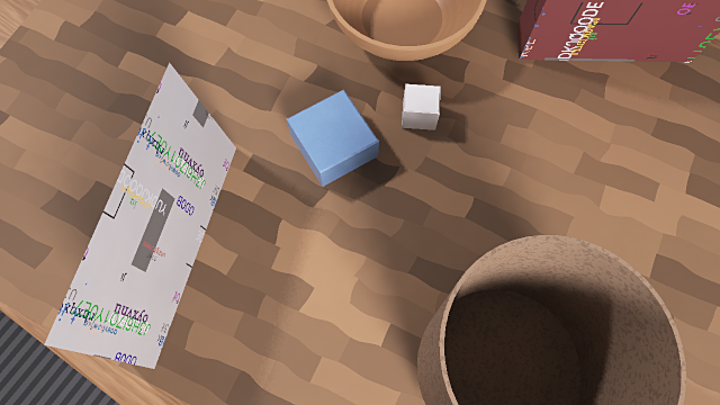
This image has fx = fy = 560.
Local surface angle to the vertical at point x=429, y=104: 90 degrees
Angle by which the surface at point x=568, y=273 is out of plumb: 1 degree
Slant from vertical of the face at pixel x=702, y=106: 90 degrees
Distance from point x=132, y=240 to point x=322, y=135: 5 inches
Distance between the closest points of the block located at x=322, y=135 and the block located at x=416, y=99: 1 inch
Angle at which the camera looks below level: 70 degrees
